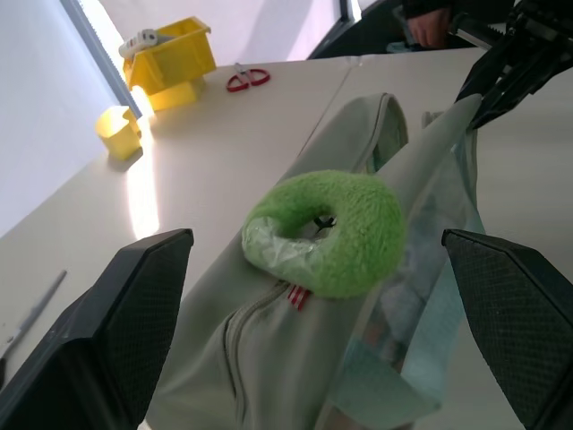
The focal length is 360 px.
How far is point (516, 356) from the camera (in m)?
0.070
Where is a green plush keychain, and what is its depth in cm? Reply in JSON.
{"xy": [343, 264], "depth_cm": 11.2}
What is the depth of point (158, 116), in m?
0.705
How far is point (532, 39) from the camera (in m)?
0.232
